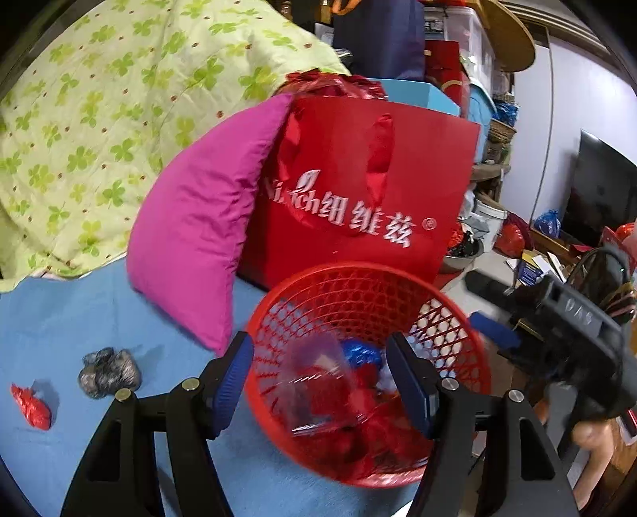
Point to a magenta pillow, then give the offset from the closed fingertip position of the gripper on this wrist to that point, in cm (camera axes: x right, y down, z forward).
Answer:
(199, 223), offset (-15.6, -10.1, 16.0)

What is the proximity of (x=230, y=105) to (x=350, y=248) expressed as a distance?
496 millimetres

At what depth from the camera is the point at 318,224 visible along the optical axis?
0.324m

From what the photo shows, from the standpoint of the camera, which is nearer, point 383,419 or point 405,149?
point 383,419

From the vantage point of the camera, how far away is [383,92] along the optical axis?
1.172 feet

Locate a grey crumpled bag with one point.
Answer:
(110,372)

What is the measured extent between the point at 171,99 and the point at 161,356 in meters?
0.682

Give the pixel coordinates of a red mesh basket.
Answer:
[458, 318]

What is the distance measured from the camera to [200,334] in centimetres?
31.1

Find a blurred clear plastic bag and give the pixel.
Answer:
(315, 378)

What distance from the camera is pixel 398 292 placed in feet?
0.963

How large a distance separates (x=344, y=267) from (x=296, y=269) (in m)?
0.111

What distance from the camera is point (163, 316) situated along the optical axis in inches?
14.37

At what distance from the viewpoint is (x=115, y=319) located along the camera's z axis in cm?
34.1

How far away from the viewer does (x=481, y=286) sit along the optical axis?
5.68 inches

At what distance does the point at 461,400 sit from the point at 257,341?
0.575 ft

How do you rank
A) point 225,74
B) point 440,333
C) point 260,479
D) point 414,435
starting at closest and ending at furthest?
point 414,435, point 260,479, point 440,333, point 225,74

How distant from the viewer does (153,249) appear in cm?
30.6

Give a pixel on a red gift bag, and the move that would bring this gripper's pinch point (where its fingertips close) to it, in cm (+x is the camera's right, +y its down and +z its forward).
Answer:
(358, 191), offset (4.9, -13.3, 15.0)

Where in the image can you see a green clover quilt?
(100, 119)

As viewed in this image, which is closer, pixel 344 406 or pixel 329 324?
pixel 344 406

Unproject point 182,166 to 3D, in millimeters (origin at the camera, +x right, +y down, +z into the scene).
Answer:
(-221, -174, 327)

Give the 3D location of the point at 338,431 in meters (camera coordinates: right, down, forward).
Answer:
(0.014, 0.111, 0.144)
